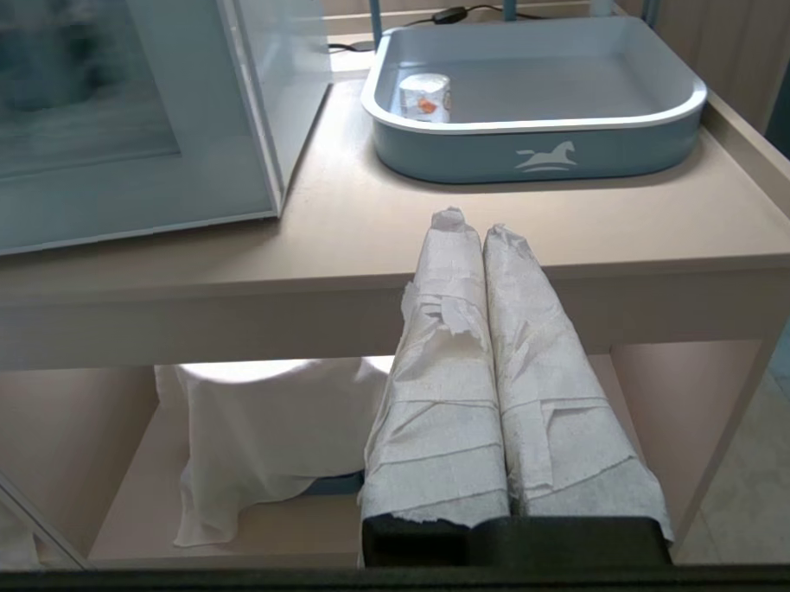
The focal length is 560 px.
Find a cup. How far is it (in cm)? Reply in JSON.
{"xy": [425, 97], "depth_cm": 56.3}
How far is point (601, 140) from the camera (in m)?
0.511
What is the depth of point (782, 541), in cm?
115.2
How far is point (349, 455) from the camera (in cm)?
76.5
